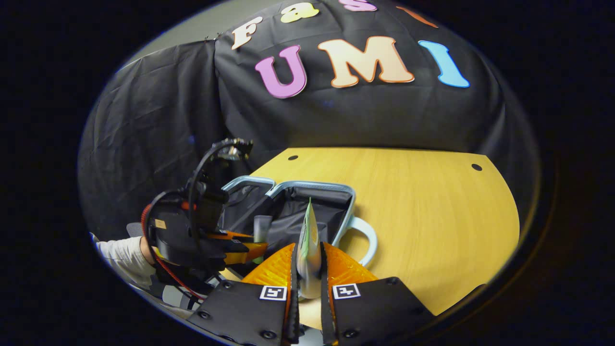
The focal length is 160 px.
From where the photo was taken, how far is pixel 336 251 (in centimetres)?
11.8

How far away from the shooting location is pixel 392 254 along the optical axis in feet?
0.796

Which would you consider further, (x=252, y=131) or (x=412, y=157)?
(x=252, y=131)

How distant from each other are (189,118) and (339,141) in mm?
817

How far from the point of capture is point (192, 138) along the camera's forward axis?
65.4 centimetres

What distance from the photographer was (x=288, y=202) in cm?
45.8

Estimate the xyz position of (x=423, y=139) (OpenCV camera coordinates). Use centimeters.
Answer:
(51.9, -18.8, 51.8)

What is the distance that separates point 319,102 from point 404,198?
55.3 cm

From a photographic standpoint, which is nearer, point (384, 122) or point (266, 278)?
point (266, 278)

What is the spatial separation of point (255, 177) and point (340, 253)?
1.609ft

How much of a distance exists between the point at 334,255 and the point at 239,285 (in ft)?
0.261

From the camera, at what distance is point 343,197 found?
1.221 ft

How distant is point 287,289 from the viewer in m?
0.069

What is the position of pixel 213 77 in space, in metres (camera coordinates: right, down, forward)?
(-0.563, -0.679, 0.600)

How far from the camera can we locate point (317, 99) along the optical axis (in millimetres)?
604

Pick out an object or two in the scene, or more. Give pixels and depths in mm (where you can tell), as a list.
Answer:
- yellow table (432, 216): 279 mm
- suitcase (312, 184): 432 mm
- light sleeve (120, 257)

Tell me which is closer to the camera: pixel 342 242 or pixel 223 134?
pixel 342 242

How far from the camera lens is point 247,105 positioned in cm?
73.5
